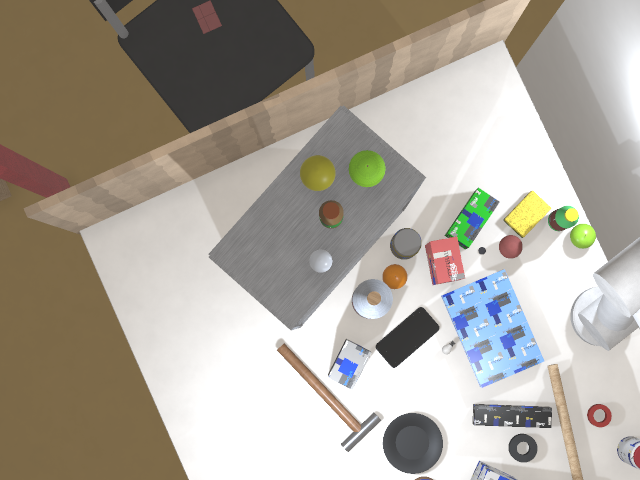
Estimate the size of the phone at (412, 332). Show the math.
True span ~ 14.9 cm
Opposite edges: (383, 357), (430, 317)
Span in the image = sqrt((430 - 383)**2 + (357 - 317)**2) = 62 px
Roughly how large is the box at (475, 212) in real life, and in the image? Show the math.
True span ~ 13.1 cm
Opposite edges: (458, 239), (488, 194)
Span in the image = sqrt((488 - 458)**2 + (239 - 194)**2) = 54 px
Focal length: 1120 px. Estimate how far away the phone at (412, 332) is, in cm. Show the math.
Distance from the camera = focal length * true span / span in the image = 1120 * 14.9 / 62 = 269.2 cm
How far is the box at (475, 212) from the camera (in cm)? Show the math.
Distance from the camera = focal length * true span / span in the image = 1120 * 13.1 / 54 = 271.7 cm
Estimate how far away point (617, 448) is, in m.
2.68
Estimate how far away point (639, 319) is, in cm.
217.6
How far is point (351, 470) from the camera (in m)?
2.70
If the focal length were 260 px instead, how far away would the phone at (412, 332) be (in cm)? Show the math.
Distance from the camera = focal length * true span / span in the image = 260 * 14.9 / 62 = 62.5 cm
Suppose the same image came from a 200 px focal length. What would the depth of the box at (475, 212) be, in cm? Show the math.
Distance from the camera = focal length * true span / span in the image = 200 * 13.1 / 54 = 48.5 cm
